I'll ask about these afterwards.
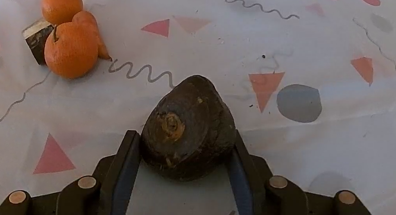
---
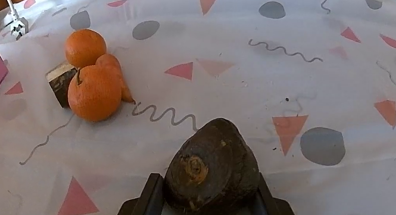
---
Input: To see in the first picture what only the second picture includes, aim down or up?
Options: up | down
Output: up
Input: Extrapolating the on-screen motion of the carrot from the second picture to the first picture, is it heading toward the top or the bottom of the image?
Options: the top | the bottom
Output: the top
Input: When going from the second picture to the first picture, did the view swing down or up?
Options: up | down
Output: down
